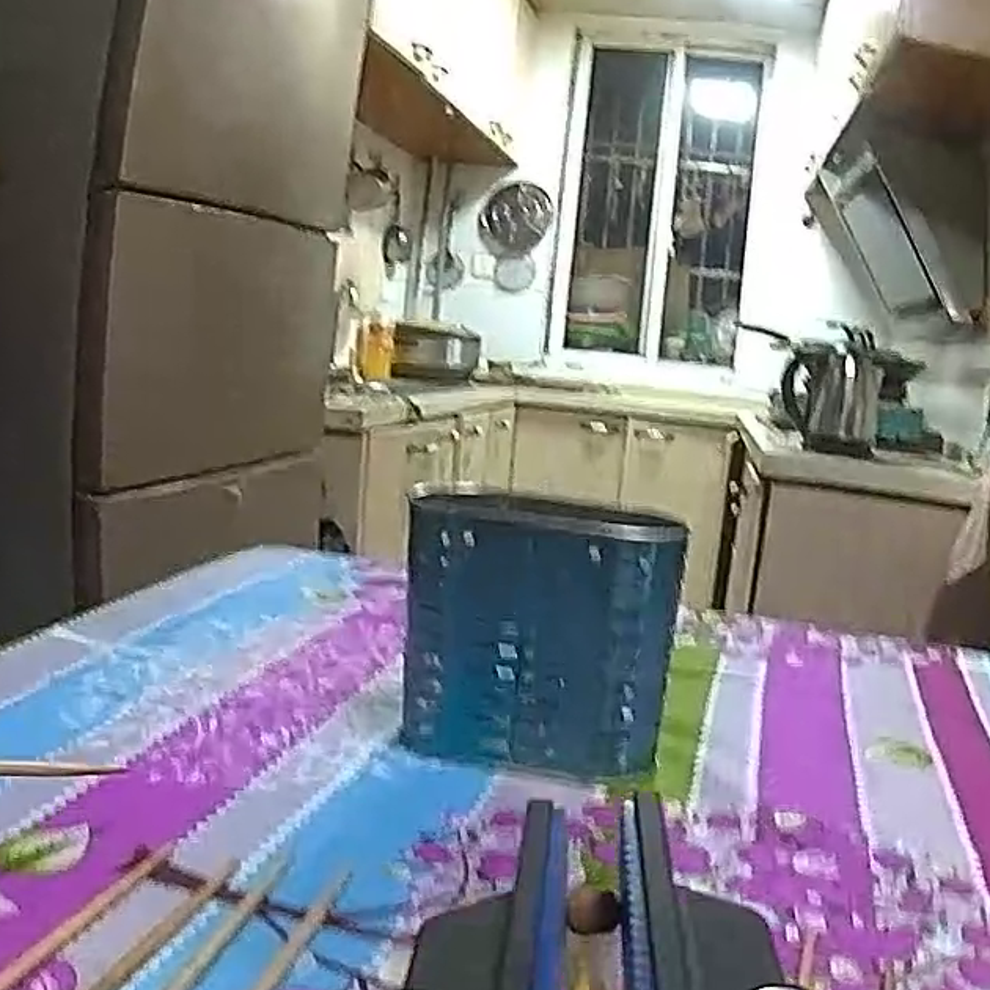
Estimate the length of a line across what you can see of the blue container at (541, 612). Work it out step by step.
True span: about 14.2 cm
Edge pixels: (409, 616), (670, 652)
Apparent span = sqrt((670 - 409)^2 + (652 - 616)^2) = 263 px
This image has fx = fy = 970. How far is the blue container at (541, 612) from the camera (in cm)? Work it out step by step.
Distance from the camera = focal length * true span / apparent span = 970 * 14.2 / 263 = 52.4 cm
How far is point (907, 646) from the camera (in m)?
0.831
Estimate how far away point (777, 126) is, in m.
3.469
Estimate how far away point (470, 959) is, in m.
0.092
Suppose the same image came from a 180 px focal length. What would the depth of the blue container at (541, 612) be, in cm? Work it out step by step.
Distance from the camera = focal length * true span / apparent span = 180 * 14.2 / 263 = 9.7 cm
